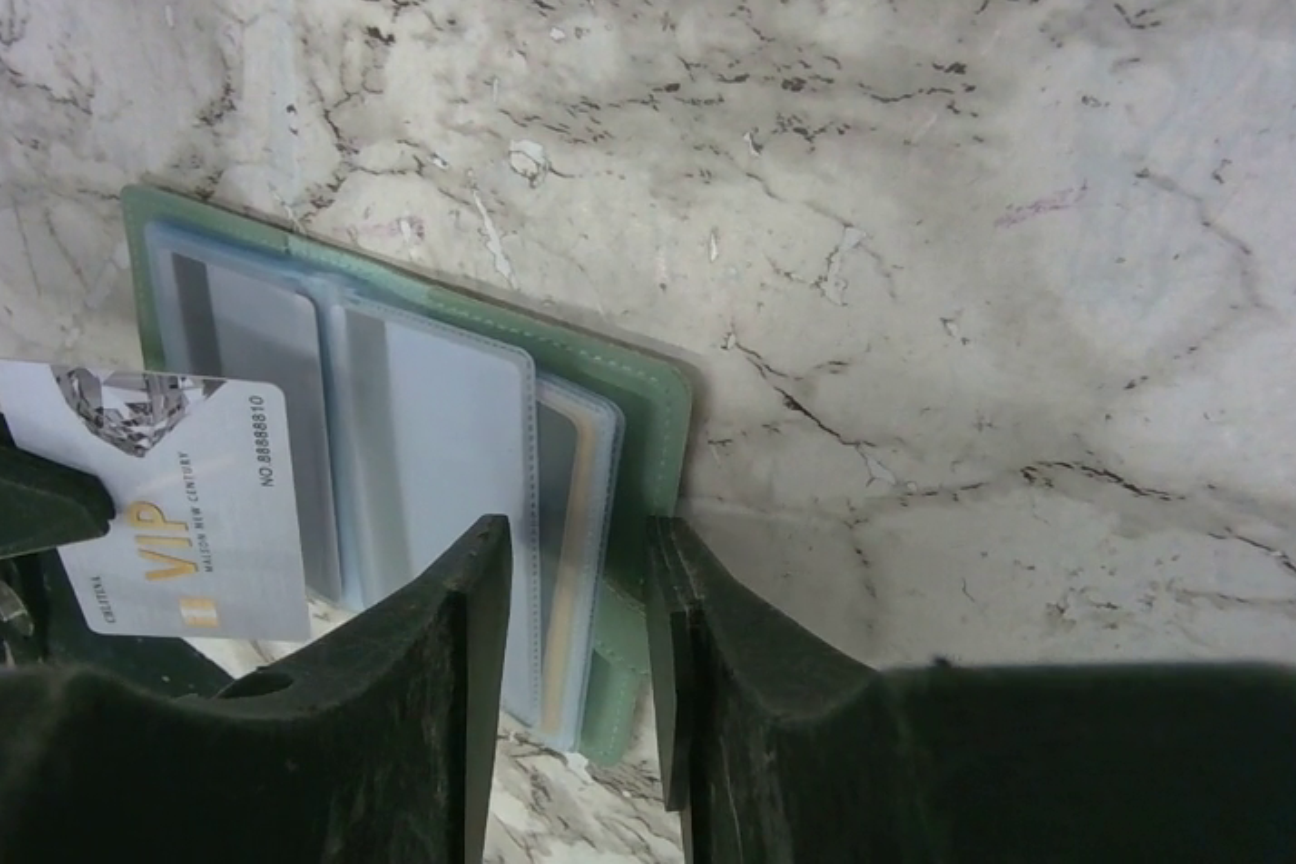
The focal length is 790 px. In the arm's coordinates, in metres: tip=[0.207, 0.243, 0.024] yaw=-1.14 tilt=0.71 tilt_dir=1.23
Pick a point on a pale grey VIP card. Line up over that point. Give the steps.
Pale grey VIP card: at (186, 501)
Where the gripper would land: (582, 528)
Gap right in the image ~ -0.086 m
Gap up in the image ~ -0.006 m (measured parallel to the ground, though from here the point appears above the landing spot)
Image right, in the arm's axes = (cos(yaw), sin(yaw)) = (cos(-1.14), sin(-1.14)) = (0.418, -0.909)
Image up, in the arm's axes = (-sin(yaw), cos(yaw)) = (0.909, 0.418)
Move = gap right * image right + gap up * image up = -0.086 * (0.418, -0.909) + (-0.006) * (0.909, 0.418) = (-0.041, 0.076) m
New position = tip + move = (0.207, 0.243) + (-0.041, 0.076) = (0.166, 0.319) m
Distance to move = sqrt((-0.041)**2 + 0.076**2) = 0.086 m
Lined up to begin with (within 0.02 m)? 0.086 >= 0.02, so no
